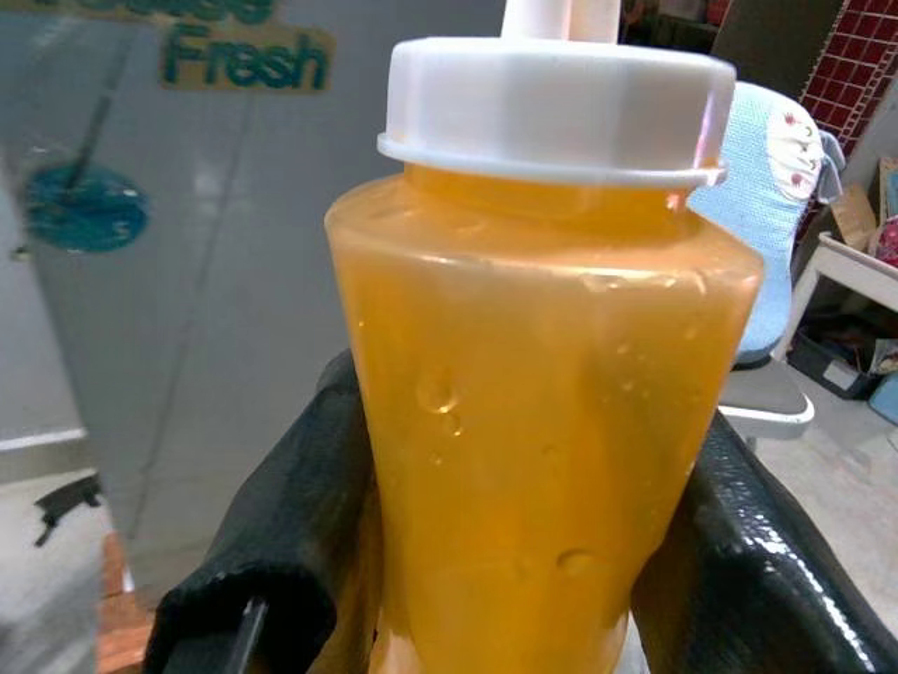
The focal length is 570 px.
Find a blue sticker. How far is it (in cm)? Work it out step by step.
Pixel: (94, 214)
Opposite edges: (85, 169), (85, 252)
Span in pixels = 252 − 169 = 83 px
Real span ≈ 6.2 cm
Distance = focal length × real span / span in pixels = 570 × 6.2 / 83 = 42.6 cm
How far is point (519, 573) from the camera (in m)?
0.063
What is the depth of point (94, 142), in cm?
38.5
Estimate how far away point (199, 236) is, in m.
0.447
